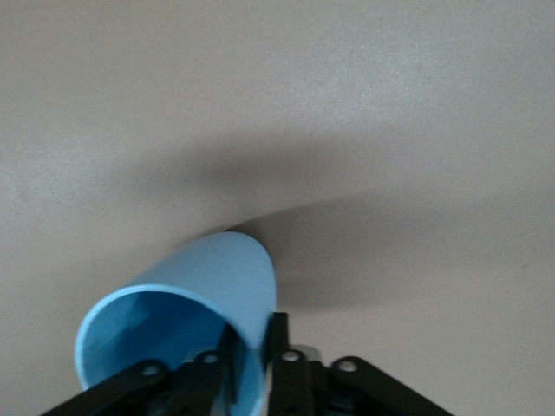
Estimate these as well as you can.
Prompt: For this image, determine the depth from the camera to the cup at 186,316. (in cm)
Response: 20 cm.

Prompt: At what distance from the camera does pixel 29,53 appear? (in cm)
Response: 21 cm.

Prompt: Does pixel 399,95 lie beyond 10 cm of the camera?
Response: Yes.

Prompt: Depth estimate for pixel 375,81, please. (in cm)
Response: 19 cm.

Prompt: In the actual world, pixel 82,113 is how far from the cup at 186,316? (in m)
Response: 0.15 m.

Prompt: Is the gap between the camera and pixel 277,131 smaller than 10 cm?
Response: No.

